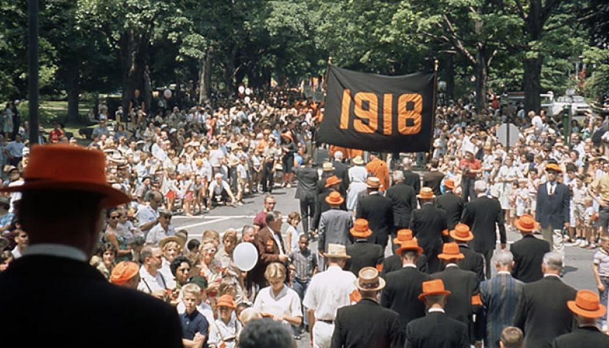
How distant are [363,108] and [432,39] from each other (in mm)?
27956

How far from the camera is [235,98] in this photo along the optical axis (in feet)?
201

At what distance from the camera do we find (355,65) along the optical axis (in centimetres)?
6369

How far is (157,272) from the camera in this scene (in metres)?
10.0

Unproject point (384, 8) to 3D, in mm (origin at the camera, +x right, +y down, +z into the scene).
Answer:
(3786, -7861, 44500)

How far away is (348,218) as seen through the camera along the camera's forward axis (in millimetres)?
13375

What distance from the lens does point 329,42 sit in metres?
59.8

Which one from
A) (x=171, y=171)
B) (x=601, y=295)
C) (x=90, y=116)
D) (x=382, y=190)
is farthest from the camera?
(x=90, y=116)

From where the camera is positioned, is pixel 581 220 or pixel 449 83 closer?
pixel 581 220

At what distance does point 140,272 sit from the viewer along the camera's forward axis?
978 cm

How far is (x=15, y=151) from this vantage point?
25453 mm

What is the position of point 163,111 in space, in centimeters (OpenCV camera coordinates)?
(-766, -341, 5081)

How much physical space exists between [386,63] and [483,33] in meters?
16.2

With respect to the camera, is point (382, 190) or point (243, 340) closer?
point (243, 340)

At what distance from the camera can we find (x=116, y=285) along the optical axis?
2426mm

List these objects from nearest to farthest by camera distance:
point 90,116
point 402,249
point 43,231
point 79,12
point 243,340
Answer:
point 43,231 → point 243,340 → point 402,249 → point 79,12 → point 90,116

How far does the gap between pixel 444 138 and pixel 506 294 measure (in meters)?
22.2

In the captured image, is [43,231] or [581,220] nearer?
[43,231]

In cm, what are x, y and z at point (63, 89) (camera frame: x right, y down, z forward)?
(-1322, -466, 5141)

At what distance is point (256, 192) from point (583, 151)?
9.38 m

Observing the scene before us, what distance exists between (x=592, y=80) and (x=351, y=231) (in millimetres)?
51045

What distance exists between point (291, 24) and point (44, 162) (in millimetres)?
61912

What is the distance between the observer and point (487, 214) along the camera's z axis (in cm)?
1364
